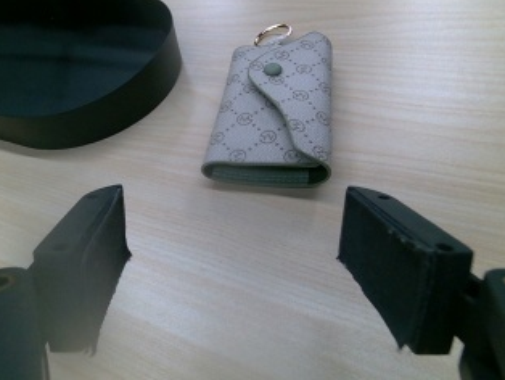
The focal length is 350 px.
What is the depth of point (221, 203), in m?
0.184
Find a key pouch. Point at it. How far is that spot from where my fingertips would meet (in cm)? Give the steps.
Where the fingertips would meet: pixel (229, 206), depth ~ 11.2 cm
Key pouch: pixel (275, 115), depth ~ 18.4 cm
Ahead = object depth - fingertip depth = 18.4 - 11.2 = 7.2 cm
Right of the fingertips ~ 3.0 cm
Down from the fingertips ~ -4.4 cm
Distance = sqrt(ahead**2 + right**2 + down**2) = sqrt(7.2**2 + 3.0**2 + (-4.4)**2) = 9.0 cm
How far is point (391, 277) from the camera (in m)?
0.078
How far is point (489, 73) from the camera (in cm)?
20.6
